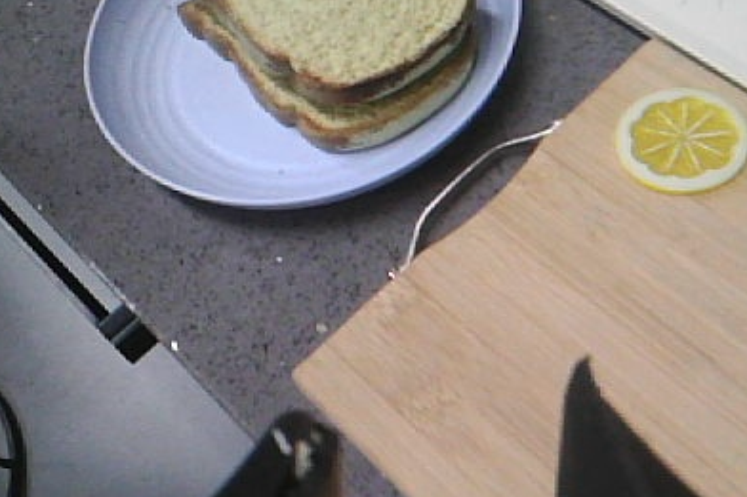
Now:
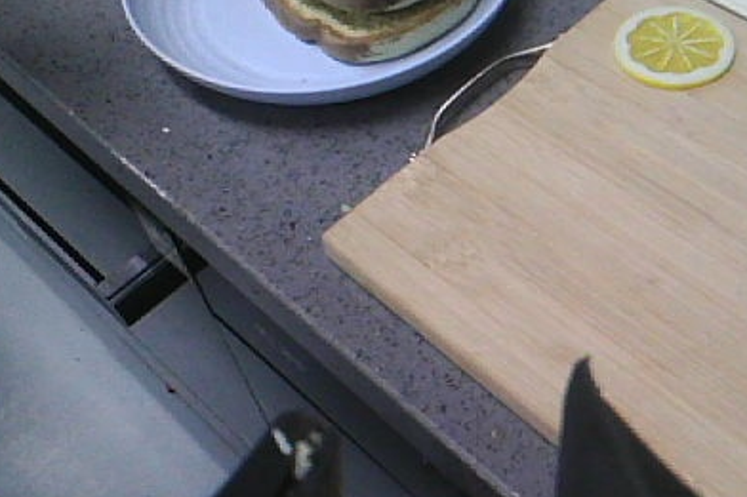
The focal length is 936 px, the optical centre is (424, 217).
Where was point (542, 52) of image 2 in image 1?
[537, 142]
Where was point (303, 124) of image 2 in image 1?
[281, 222]
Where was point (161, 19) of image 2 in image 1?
[130, 98]
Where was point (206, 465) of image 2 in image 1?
[237, 438]
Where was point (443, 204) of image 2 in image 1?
[422, 336]
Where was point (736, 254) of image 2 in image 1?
[738, 407]
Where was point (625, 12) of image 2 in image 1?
[631, 95]
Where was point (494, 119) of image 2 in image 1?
[480, 228]
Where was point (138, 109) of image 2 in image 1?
[108, 202]
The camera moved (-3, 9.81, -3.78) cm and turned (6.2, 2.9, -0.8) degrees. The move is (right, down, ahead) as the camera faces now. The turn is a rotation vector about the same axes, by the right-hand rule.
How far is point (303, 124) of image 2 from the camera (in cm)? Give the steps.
Match in image 1: (281, 222)
Lens distortion: small
With the camera's turn undone = (281, 222) rotated by (-6.2, -2.9, 0.8) degrees = (230, 322)
Parallax in y = 322 - 124 = 198 px
Pixels from centre = 322 - 217 = 105 px
Depth = (focal length * move down - pixels from centre * move ahead) / parallax = (936 * 9.81 - 105 * (-3.78)) / 198 = (9182.16 - (-396.9)) / 198 = 9579.06 / 198 = 48.4 cm
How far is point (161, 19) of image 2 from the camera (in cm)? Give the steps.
Match in image 1: (130, 98)
Lens distortion: small
With the camera's turn undone = (130, 98) rotated by (-6.2, -2.9, 0.8) degrees = (81, 194)
Parallax in y = 194 - 19 = 175 px
Pixels from centre = 194 - 217 = -23 px
Depth = (focal length * move down - pixels from centre * move ahead) / parallax = (936 * 9.81 - (-23) * (-3.78)) / 175 = (9182.16 - 86.94) / 175 = 9095.22 / 175 = 52.0 cm
